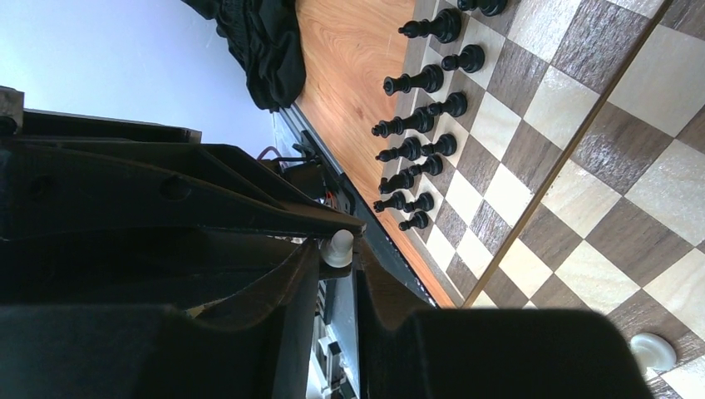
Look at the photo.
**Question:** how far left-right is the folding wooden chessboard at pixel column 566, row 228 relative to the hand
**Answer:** 11.7 cm right to line up with the folding wooden chessboard at pixel column 566, row 228.

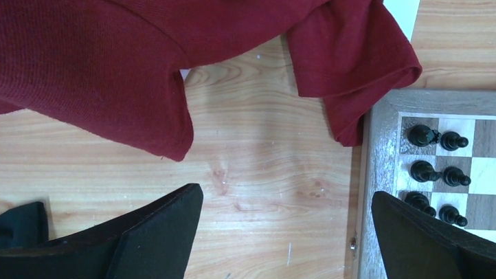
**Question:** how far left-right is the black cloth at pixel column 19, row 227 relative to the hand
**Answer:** 24.8 cm left to line up with the black cloth at pixel column 19, row 227.

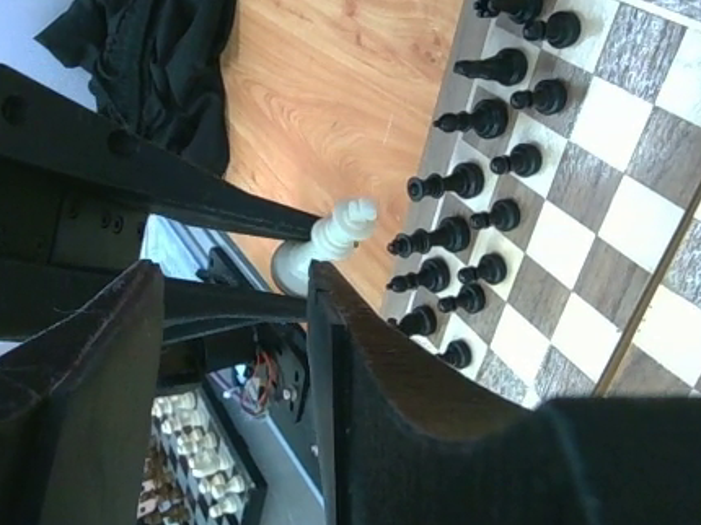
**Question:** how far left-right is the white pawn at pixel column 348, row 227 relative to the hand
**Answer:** 3.0 cm right to line up with the white pawn at pixel column 348, row 227.

